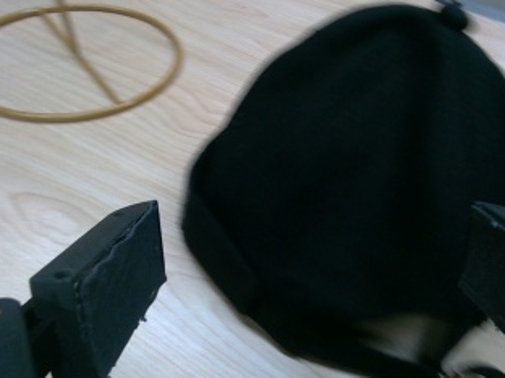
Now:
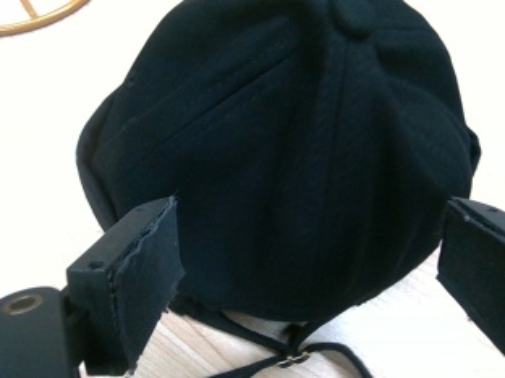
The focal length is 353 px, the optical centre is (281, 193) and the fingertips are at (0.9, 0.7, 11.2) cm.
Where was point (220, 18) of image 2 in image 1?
[327, 47]
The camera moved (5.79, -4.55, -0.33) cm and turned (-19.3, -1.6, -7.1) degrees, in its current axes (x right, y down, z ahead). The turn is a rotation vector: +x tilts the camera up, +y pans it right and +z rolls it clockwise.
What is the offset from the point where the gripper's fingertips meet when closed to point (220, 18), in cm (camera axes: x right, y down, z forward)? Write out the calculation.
Match in image 1: (327, 47)
Lens distortion: small
Corrected for the turn = (327, 47) rotated by (19.3, 1.6, 7.1) degrees = (380, -113)
Parallax in x = 380 - 220 = 160 px
Pixels from centre = 380 - 281 = 99 px
Depth = (focal length * move right - pixels from centre * move ahead) / parallax = (353 * 5.79 - 99 * (-0.33)) / 160 = (2043.87 - (-32.67)) / 160 = 2076.54 / 160 = 13.0 cm
Right of the camera = (x - centre x) * depth / focal length = (220 - 281) * 13.0 / 353 = -2.2 cm
Down from the camera = (y - centre y) * depth / focal length = (18 - 193) * 13.0 / 353 = -6.4 cm
Offset = (right, down, depth) - fingertips = (-2.2, -6.4, 13.0) - (0.9, 0.7, 11.2) = (-3.1, -7.1, 1.8) cm
Would closing now pinch that exact spot? no
